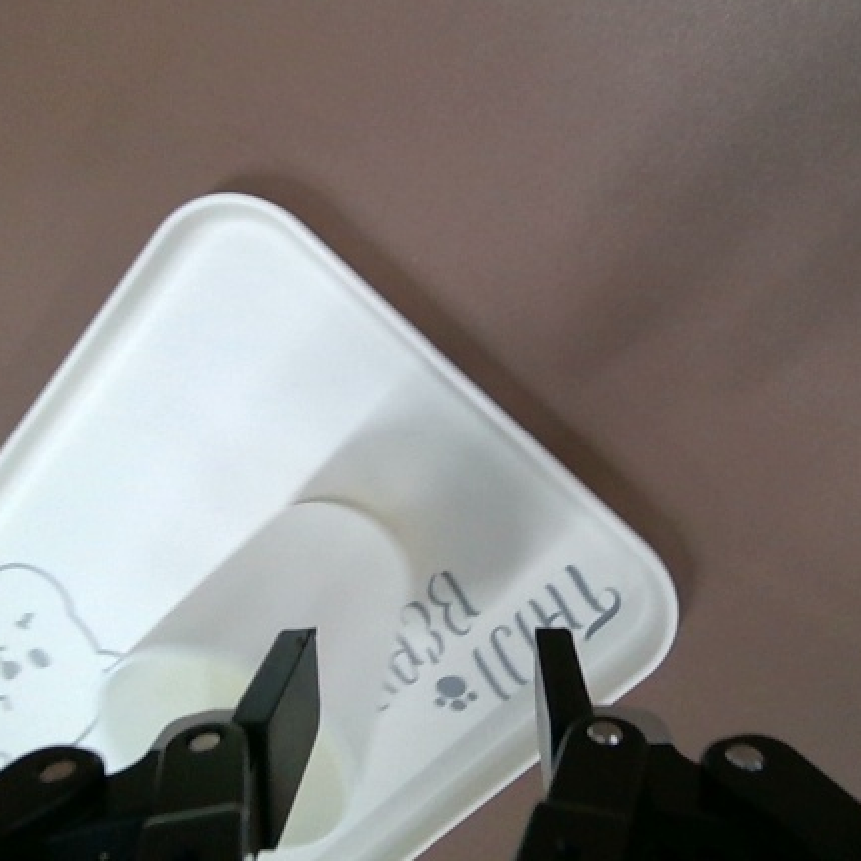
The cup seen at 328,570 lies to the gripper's left.
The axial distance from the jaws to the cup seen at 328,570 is 8cm.
